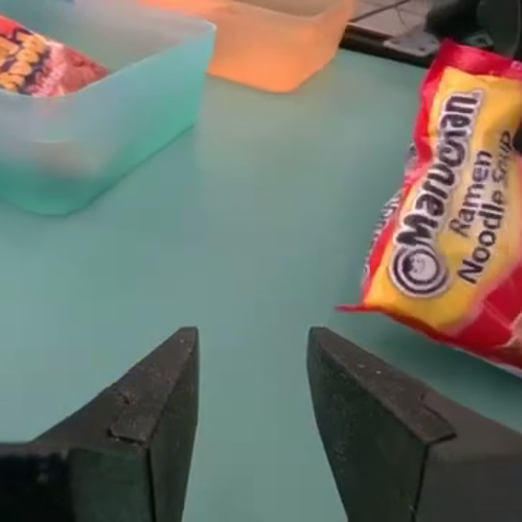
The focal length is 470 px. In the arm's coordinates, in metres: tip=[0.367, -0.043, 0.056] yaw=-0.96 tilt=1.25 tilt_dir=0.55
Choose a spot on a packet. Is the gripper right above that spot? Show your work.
Packet: pixel (498, 231)
Spot straight below the gripper: (209, 480)
Gap right in the picture ≈ 0.100 m
Gap up in the picture ≈ 0.073 m
Picture right, in the arm's axes = (cos(yaw), sin(yaw)) = (cos(-0.96), sin(-0.96)) = (0.574, -0.819)
Picture up, in the arm's axes = (-sin(yaw), cos(yaw)) = (0.819, 0.574)
Move = gap right × picture right + gap up × picture up = 0.100 × (0.574, -0.819) + 0.073 × (0.819, 0.574) = (0.117, -0.040) m
Goal = tip + move = (0.367, -0.043) + (0.117, -0.040) = (0.484, -0.083) m
Distance to move = √(0.117² + (-0.040)²) = 0.124 m
Lined up (within 0.02 m)? 0.124 ≥ 0.02, so no
